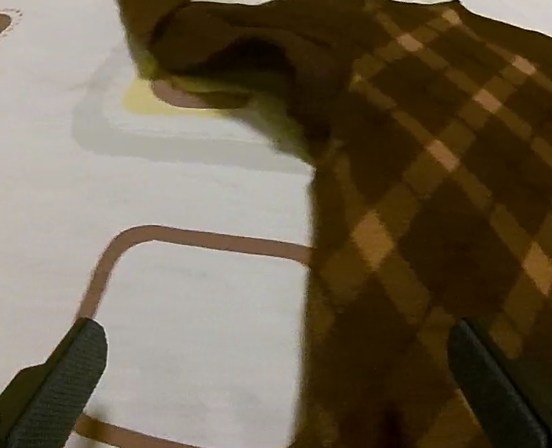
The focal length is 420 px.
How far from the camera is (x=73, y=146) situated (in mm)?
215

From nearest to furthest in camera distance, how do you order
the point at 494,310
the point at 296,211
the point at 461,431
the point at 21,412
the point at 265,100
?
the point at 21,412 < the point at 461,431 < the point at 494,310 < the point at 296,211 < the point at 265,100

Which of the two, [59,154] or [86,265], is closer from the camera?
[86,265]

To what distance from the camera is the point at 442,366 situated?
0.14m

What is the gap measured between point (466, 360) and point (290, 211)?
0.365ft

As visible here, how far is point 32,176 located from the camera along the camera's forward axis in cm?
20.3

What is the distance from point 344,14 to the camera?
9.44 inches

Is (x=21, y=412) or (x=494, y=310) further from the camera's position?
(x=494, y=310)

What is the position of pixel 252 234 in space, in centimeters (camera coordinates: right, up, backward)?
(-1.0, -0.5, -18.2)

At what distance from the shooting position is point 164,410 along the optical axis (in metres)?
0.14

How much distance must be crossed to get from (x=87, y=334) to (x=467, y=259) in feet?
0.48

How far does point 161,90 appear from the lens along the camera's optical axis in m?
0.24

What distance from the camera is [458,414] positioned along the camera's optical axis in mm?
129

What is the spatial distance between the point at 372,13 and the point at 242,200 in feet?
0.62

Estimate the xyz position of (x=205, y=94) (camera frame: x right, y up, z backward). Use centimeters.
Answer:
(-4.2, 7.7, -23.8)

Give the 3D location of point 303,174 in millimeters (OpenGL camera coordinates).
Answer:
(13, 24, -202)

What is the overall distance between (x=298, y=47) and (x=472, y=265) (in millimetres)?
135

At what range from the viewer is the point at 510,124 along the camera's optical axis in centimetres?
21.7

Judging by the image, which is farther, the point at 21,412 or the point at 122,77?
the point at 122,77

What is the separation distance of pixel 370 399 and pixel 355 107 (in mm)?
147

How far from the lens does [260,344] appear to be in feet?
0.51

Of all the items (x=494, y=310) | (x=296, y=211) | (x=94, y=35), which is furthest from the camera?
(x=94, y=35)

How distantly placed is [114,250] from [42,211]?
2.01 inches
